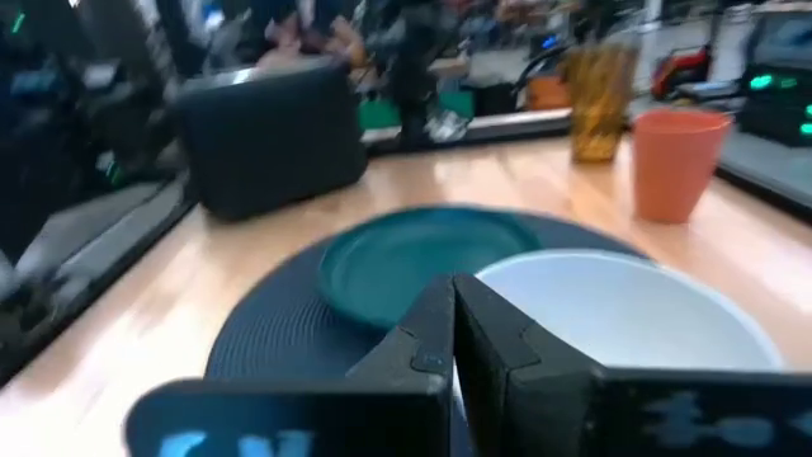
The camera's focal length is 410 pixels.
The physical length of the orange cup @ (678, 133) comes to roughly 0.12 m.
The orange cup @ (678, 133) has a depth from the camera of 0.38 m.
